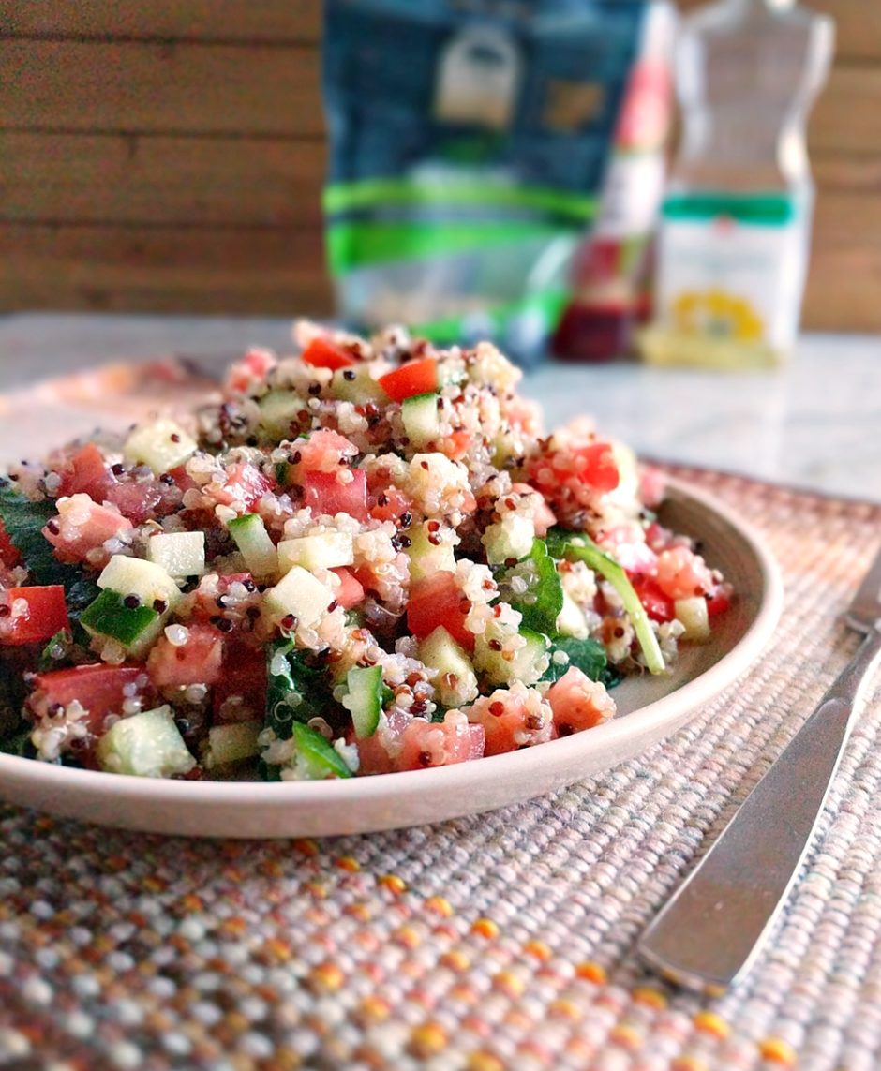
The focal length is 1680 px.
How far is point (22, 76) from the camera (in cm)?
36.5
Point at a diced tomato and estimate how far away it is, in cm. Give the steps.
Pixel: (419, 744)
Edge pixels: (358, 753), (485, 735)
Apparent size = sqrt((485 - 358)**2 + (753 - 735)**2) = 128 px
Physical size ~ 2.5 cm
Depth = focal length * physical size / apparent size = 1680 * 2.5 / 128 = 32.8 cm
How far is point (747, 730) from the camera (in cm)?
38.1
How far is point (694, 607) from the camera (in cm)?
39.5
